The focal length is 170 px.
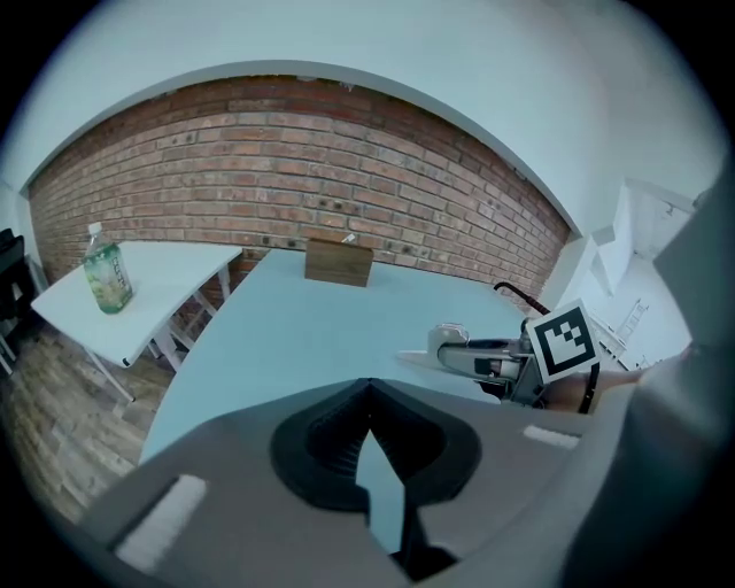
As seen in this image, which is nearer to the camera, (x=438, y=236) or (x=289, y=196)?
(x=289, y=196)

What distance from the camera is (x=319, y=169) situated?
52.8cm

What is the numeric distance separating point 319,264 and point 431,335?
0.349 meters

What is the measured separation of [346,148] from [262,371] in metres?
0.691

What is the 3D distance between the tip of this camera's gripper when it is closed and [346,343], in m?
0.213

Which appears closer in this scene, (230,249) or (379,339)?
(379,339)

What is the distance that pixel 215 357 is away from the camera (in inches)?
8.46

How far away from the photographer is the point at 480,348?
0.186 meters

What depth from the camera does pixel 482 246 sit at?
797 millimetres

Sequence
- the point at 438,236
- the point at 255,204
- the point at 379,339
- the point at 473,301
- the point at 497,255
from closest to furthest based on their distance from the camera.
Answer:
the point at 379,339 → the point at 255,204 → the point at 473,301 → the point at 438,236 → the point at 497,255

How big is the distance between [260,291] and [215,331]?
0.155 meters

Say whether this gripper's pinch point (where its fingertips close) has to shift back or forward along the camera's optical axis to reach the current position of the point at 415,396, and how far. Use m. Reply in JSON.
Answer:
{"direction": "back", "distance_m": 0.032}

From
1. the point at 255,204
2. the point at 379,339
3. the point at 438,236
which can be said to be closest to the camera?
the point at 379,339

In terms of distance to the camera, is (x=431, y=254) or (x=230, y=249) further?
(x=431, y=254)

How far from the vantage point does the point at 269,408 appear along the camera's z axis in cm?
6.3

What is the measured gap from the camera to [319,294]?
1.430 feet

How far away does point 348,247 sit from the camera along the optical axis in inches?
18.16

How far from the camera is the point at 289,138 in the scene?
0.450 meters

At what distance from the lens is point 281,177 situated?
0.516 m

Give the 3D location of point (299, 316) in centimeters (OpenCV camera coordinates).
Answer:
(-13.5, 5.1, 35.0)

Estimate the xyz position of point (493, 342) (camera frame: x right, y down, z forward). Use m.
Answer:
(0.176, 0.069, 0.198)

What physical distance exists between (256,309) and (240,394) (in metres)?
0.191

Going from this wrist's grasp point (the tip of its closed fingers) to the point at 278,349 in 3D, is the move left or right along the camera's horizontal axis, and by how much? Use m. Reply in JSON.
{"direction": "left", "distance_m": 0.151}

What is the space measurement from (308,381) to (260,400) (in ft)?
0.236

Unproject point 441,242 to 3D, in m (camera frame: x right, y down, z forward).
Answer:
(0.365, -0.231, 0.754)

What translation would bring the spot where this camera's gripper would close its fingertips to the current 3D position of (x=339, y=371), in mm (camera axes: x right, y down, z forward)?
(-46, 73, 150)

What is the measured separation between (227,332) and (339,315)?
0.745ft
